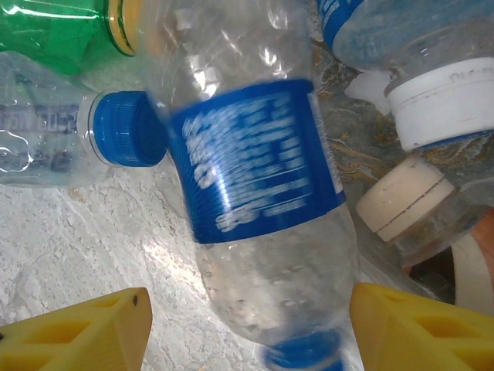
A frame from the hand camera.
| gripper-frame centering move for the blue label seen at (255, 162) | right: 1 mm / up: 41 mm |
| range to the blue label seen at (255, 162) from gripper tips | 43 mm |
